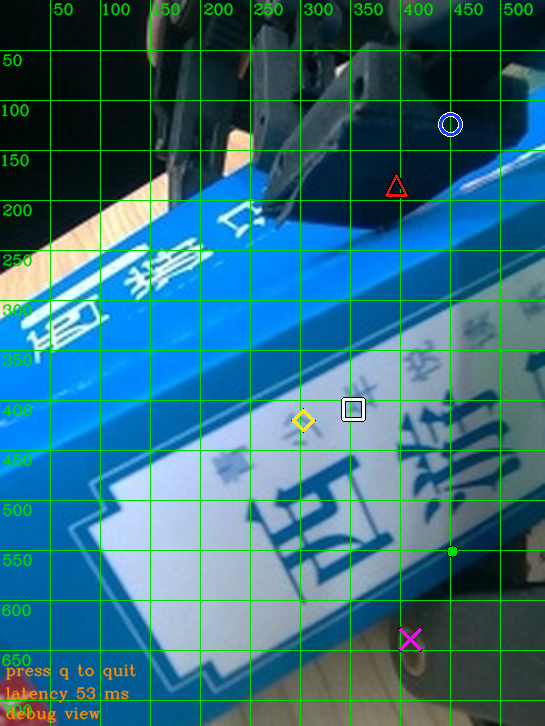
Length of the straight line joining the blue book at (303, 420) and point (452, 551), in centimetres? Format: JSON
{"estimate_cm": 2.5}

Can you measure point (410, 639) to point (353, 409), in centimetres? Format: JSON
{"estimate_cm": 3.2}

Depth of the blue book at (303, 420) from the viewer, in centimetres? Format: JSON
{"estimate_cm": 6.0}

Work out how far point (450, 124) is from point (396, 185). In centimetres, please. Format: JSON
{"estimate_cm": 1.2}

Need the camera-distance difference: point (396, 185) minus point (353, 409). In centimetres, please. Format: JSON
{"estimate_cm": 2.3}

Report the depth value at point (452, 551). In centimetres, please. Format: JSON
{"estimate_cm": 6.6}

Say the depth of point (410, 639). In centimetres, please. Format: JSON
{"estimate_cm": 6.9}

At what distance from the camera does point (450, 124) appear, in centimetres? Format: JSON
{"estimate_cm": 7.3}

